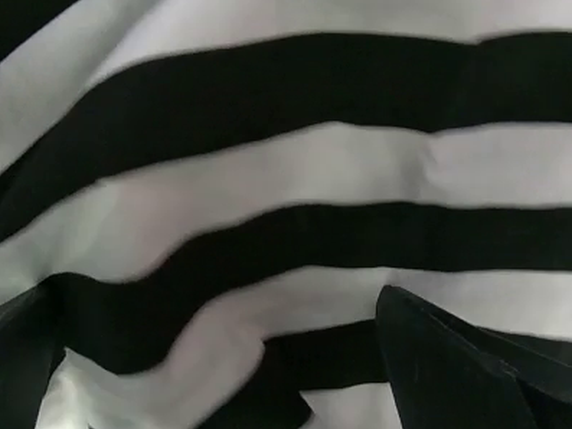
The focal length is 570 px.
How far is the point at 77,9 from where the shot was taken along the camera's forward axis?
116mm

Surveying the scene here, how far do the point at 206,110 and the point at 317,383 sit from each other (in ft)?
0.255

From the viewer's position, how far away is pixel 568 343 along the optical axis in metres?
0.149

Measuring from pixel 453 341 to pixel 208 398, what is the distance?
5.8 cm

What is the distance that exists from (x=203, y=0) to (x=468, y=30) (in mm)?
57

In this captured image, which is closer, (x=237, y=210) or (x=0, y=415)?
(x=0, y=415)

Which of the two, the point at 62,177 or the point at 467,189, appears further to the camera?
the point at 467,189

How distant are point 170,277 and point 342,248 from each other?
4.2 centimetres

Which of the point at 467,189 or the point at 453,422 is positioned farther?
the point at 467,189

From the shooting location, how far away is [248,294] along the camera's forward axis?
135 millimetres

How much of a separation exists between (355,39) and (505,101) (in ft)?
0.123

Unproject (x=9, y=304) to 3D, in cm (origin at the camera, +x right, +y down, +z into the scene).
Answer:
(-6.2, 2.0, 12.1)

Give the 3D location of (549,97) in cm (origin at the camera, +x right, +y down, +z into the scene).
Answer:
(5.7, -2.6, 13.1)

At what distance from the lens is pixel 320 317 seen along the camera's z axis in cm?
14.3

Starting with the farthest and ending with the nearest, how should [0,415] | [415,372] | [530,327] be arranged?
1. [530,327]
2. [415,372]
3. [0,415]

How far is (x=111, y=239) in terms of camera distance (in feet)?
0.387

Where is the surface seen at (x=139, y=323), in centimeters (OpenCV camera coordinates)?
(-3.3, 2.4, 12.3)

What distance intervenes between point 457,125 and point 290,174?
40 millimetres

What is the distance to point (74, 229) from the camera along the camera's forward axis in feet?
0.392

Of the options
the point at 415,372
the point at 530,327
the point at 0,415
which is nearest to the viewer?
the point at 0,415

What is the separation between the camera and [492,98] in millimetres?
131

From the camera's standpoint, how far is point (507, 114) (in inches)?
5.22

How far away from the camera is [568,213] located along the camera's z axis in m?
0.140
